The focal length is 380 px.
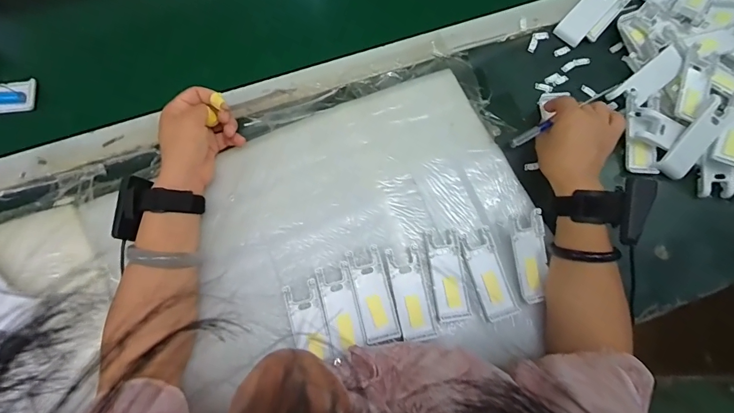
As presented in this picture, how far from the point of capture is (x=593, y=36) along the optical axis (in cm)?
52.8

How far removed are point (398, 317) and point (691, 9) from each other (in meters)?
0.57

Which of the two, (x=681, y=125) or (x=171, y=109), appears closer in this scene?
(x=171, y=109)

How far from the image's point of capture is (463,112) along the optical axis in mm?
487

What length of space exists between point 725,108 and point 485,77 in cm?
29.7

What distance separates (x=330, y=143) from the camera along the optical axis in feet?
1.57

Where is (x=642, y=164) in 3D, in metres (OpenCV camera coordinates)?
(0.358, -0.054, 0.488)

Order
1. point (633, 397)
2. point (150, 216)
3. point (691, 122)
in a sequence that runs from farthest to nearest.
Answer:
point (691, 122), point (150, 216), point (633, 397)

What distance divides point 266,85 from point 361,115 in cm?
13.3

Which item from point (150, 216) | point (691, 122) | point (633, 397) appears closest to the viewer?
point (633, 397)

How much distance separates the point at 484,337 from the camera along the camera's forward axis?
16.64 inches

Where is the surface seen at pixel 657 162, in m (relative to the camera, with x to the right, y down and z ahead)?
(0.374, -0.057, 0.483)

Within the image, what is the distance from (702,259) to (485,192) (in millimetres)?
271

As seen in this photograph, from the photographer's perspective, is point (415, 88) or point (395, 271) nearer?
point (395, 271)

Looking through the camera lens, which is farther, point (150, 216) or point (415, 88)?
point (415, 88)

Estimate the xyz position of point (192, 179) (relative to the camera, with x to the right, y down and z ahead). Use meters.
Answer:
(-0.188, -0.029, 0.405)

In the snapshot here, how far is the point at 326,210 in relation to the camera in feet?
1.50

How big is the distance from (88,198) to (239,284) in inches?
8.20

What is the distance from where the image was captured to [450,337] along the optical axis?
1.367 feet

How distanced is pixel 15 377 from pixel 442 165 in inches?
20.52

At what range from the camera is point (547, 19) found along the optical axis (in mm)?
531

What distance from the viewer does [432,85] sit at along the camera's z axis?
19.50 inches

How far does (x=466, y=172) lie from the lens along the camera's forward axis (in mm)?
474
